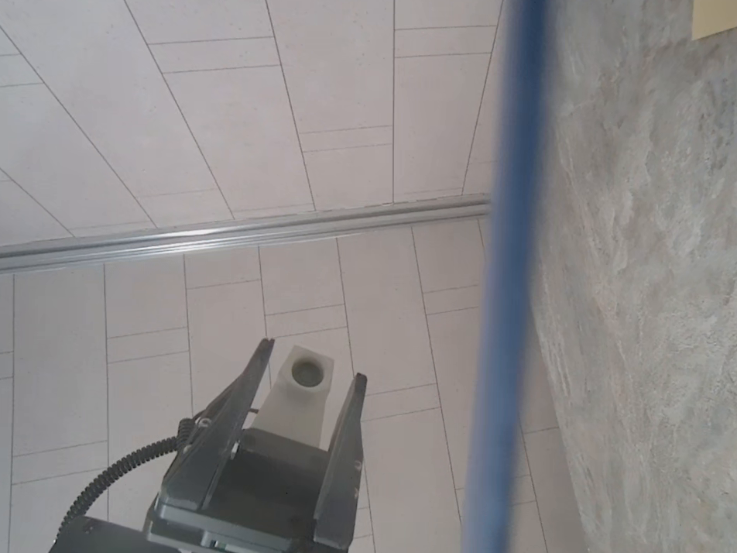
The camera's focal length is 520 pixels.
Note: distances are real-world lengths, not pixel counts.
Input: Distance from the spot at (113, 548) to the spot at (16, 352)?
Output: The distance is about 739 mm.
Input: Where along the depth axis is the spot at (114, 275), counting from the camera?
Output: I'd estimate 949 mm.
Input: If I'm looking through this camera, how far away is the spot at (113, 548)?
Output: Depth: 298 mm.
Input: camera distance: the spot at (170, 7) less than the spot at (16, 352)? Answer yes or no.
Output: yes
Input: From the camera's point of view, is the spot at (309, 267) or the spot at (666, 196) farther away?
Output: The spot at (309, 267) sits farther back.
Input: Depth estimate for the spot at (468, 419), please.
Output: 805 mm, roughly.
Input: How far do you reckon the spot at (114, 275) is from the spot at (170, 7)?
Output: Roughly 490 mm in a straight line.
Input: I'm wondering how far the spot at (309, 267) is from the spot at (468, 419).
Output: Roughly 362 mm.
